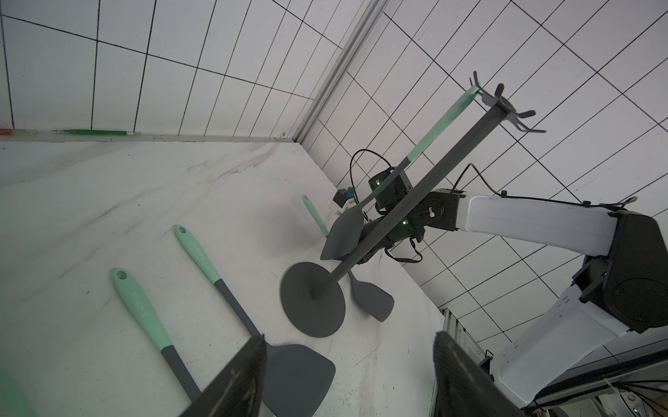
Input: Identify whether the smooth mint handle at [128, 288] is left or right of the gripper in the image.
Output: Hmm, left.
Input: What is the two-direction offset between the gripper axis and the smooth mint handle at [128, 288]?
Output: It's 259 mm to the left and 117 mm down.
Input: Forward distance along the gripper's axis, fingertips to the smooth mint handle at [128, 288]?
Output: 146 mm more.
